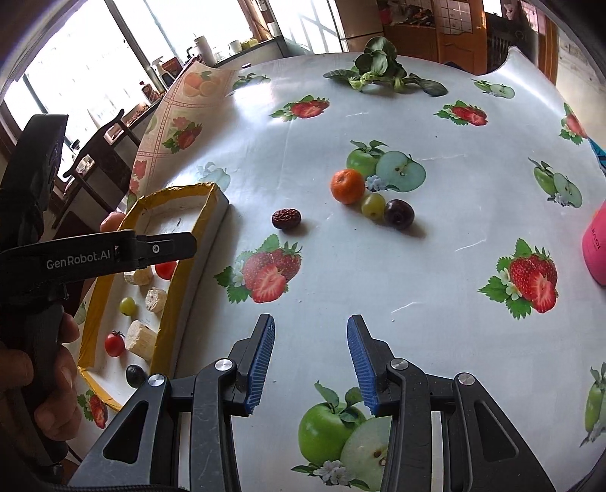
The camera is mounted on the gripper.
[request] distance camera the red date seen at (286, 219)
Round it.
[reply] 9 in
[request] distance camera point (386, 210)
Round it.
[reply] 8 in
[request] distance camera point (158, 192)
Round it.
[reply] 11 in
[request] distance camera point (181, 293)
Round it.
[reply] 8 in
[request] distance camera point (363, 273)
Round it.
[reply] 8 in
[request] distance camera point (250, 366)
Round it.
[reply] 3 in
